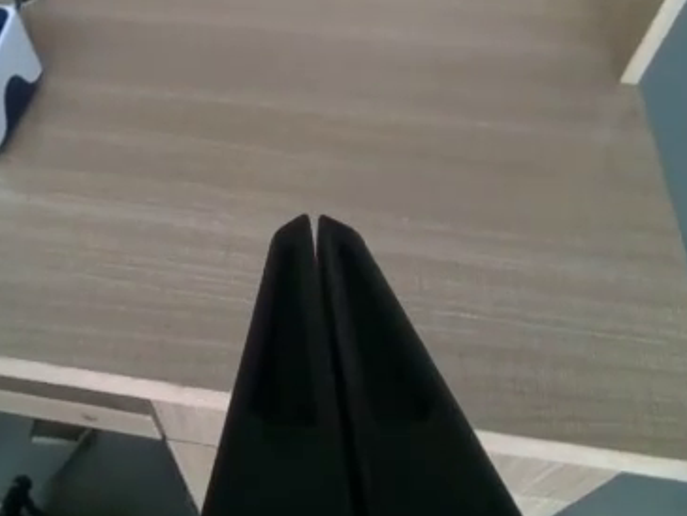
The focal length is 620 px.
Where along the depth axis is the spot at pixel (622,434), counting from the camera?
37.9 cm from the camera.
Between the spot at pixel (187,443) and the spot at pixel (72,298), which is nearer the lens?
Going with the spot at pixel (72,298).
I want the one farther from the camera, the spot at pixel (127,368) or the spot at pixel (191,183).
The spot at pixel (191,183) is the farther one.
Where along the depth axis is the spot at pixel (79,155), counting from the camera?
That's 44.7 cm.
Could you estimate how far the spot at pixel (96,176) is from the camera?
It's roughly 43.6 cm from the lens.
